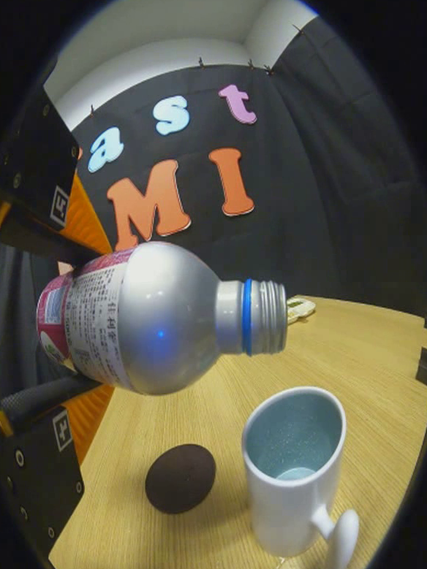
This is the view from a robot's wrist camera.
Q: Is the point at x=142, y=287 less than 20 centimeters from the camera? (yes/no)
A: yes
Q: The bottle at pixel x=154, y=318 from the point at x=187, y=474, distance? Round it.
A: I'd say 15 centimeters.
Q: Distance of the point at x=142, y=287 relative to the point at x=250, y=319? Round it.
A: That's roughly 4 centimeters.
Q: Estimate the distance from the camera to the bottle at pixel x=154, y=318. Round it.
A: That's 7 centimeters.
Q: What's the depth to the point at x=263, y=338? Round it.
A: 8 centimeters, roughly.
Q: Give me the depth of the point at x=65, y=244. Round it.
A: It's about 8 centimeters away.
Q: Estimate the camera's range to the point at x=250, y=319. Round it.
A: Around 8 centimeters.
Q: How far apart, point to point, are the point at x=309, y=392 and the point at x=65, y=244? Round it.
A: Around 15 centimeters, point to point.
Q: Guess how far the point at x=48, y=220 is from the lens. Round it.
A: 6 centimeters, roughly.
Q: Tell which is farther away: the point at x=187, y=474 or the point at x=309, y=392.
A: The point at x=187, y=474, I'd say.
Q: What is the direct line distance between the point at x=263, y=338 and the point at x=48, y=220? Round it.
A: It comes to 10 centimeters.
